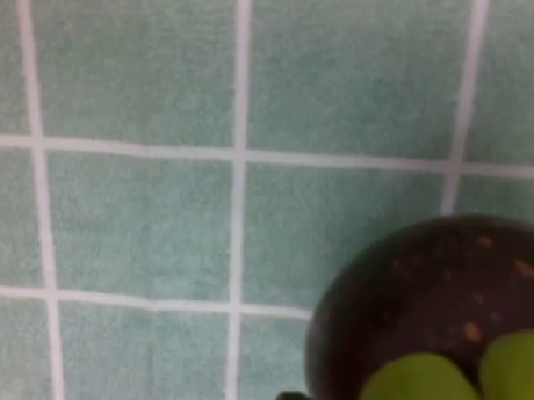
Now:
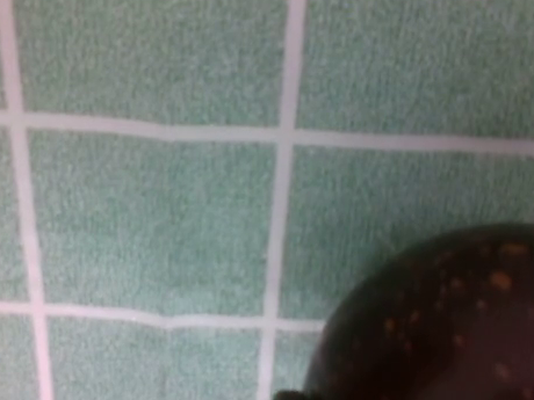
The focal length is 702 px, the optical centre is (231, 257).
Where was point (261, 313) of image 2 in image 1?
[228, 299]
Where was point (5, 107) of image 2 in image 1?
[29, 133]
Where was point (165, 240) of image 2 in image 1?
[149, 238]
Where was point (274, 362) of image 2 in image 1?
[240, 341]
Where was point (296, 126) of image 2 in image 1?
[247, 148]
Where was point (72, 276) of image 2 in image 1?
[78, 267]
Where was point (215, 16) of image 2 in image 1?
[183, 66]
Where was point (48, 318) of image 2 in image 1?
[59, 302]
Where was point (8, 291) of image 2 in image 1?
[28, 279]
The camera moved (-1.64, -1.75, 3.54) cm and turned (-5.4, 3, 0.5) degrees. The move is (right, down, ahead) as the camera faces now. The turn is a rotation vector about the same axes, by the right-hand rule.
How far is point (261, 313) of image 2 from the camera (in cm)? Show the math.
In image 1: (228, 299)
Lens distortion: small
With the camera's turn undone = (228, 299) rotated by (5.4, -3, -0.5) degrees = (191, 233)
Shift in y = 233 - 313 = -80 px
Pixels from centre = 233 - 257 = -24 px
Depth = (focal length * move down - pixels from centre * move ahead) / shift = (702 * (-1.75) - (-24) * 3.54) / (-80) = (-1228.5 - (-84.96)) / (-80) = -1143.54 / (-80) = 14.3 cm
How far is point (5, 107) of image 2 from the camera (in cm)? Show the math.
In image 1: (29, 133)
Lens distortion: small
With the camera's turn undone = (29, 133) rotated by (5.4, -3, -0.5) degrees = (-18, 63)
Shift in y = 63 - 107 = -44 px
Pixels from centre = 63 - 257 = -194 px
Depth = (focal length * move down - pixels from centre * move ahead) / shift = (702 * (-1.75) - (-194) * 3.54) / (-44) = (-1228.5 - (-686.76)) / (-44) = -541.74 / (-44) = 12.3 cm
